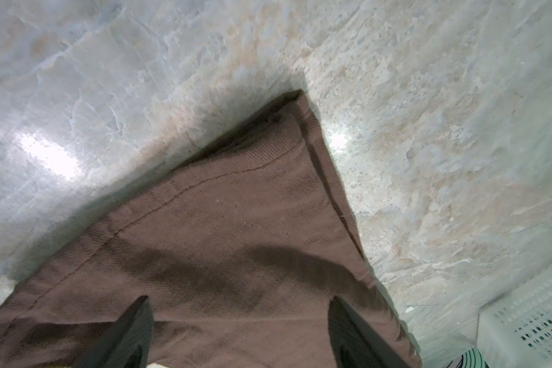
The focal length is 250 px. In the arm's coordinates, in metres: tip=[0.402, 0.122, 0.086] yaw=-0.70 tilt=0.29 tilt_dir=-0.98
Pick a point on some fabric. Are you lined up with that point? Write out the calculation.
Fabric: at (236, 241)
Spot straight below the gripper: (206, 195)
Offset right in the picture ≈ 0.019 m
Offset up in the picture ≈ -0.041 m
Picture right, in the arm's axes = (cos(yaw), sin(yaw)) = (cos(-0.70), sin(-0.70)) = (0.765, -0.644)
Picture up, in the arm's axes = (-sin(yaw), cos(yaw)) = (0.644, 0.765)
Move = offset right × picture right + offset up × picture up = 0.019 × (0.765, -0.644) + (-0.041) × (0.644, 0.765) = (-0.012, -0.044) m
Target = tip + move = (0.402, 0.122) + (-0.012, -0.044) = (0.390, 0.078) m
Length of the move = √((-0.012)² + (-0.044)²) = 0.046 m
Lined up (within 0.02 m)? 0.046 ≥ 0.02, so no
